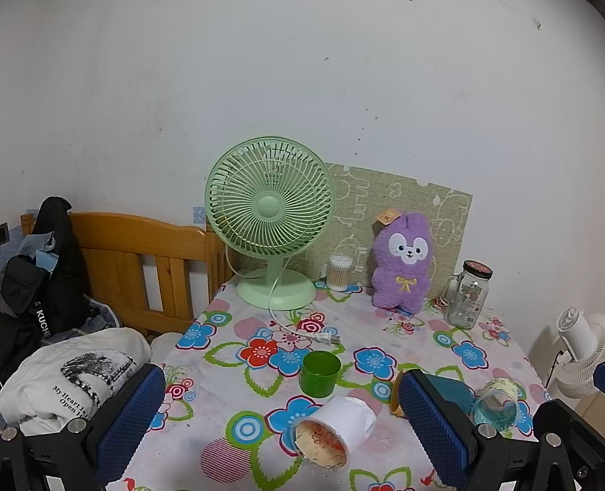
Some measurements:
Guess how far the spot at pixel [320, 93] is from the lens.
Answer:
around 58 centimeters
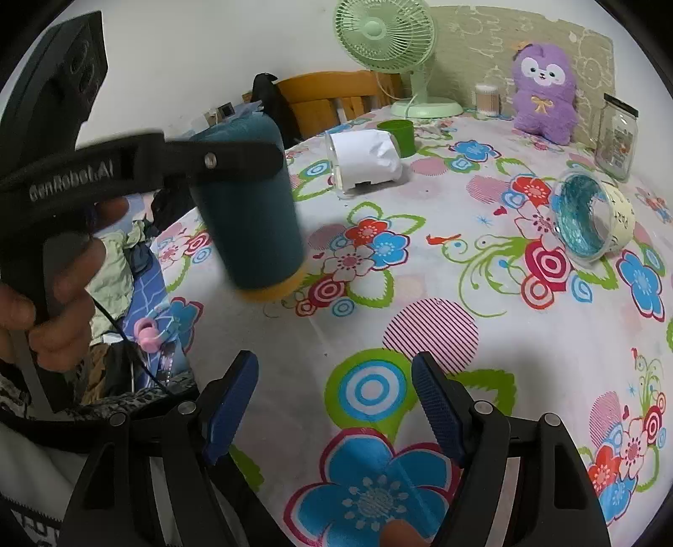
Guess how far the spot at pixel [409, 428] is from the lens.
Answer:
around 12 centimeters
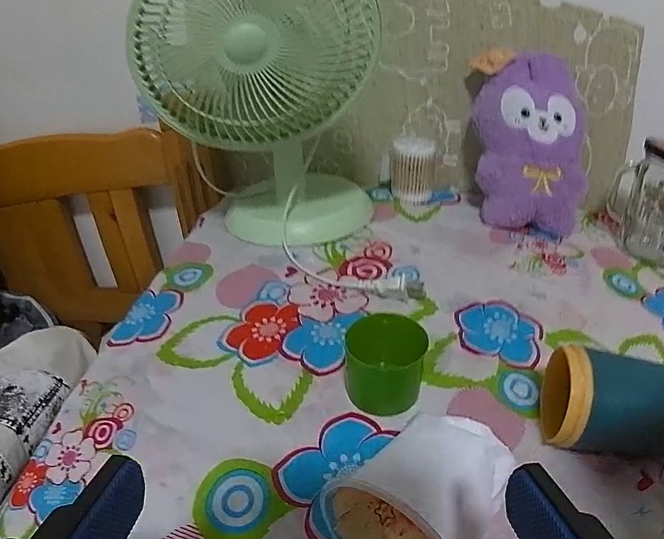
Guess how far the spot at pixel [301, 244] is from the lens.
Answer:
around 46 centimeters
